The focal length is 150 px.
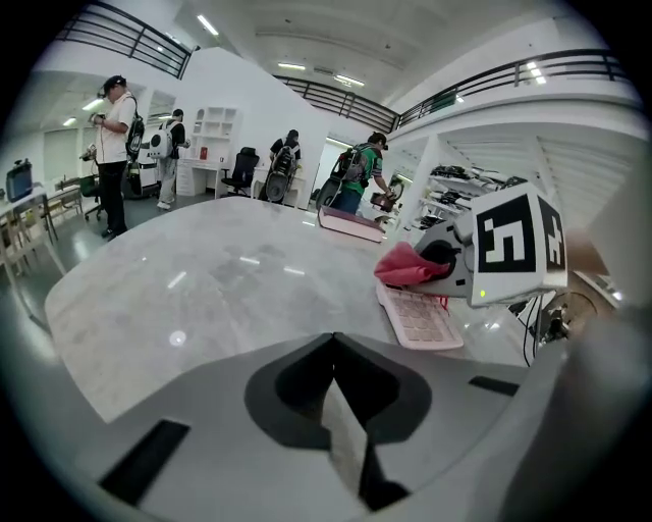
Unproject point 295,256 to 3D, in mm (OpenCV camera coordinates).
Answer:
(-59, -6, 267)

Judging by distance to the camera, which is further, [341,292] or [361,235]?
[361,235]

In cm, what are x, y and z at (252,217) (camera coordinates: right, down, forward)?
(-20.0, -10.8, 36.4)

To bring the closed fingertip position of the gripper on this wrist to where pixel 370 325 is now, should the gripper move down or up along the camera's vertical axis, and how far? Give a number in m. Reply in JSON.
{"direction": "down", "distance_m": 0.028}

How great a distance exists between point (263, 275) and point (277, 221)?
0.778ft

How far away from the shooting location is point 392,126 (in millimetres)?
3532

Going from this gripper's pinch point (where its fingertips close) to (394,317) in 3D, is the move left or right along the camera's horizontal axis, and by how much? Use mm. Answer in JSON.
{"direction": "right", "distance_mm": 73}

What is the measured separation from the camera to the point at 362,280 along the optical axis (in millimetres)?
264

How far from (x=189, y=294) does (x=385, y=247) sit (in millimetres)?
508

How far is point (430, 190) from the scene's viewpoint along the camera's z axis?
2212 millimetres

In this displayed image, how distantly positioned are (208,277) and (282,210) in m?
0.404

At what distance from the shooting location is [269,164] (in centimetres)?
270.4

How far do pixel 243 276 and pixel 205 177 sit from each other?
389.5cm

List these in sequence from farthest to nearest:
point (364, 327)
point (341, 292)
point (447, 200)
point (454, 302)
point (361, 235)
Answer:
point (447, 200), point (361, 235), point (454, 302), point (341, 292), point (364, 327)

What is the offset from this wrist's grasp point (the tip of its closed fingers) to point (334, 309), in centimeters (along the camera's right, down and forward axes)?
(-0.2, 0.9, 7.5)

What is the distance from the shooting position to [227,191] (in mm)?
2750

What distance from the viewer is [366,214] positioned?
1.899m

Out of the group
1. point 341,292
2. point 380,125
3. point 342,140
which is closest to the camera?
point 341,292

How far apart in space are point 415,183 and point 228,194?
3.628m

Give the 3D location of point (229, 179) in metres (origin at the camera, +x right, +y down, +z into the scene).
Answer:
(-1.870, -1.492, 2.384)

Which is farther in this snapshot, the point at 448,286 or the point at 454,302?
the point at 454,302

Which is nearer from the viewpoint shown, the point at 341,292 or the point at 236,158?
the point at 341,292

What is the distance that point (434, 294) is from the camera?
0.551ft

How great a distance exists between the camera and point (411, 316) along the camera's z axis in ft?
0.603

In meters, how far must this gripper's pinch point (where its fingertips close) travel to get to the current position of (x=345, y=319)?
0.068

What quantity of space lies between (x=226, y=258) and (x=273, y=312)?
0.117 meters

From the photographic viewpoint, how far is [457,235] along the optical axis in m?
0.143
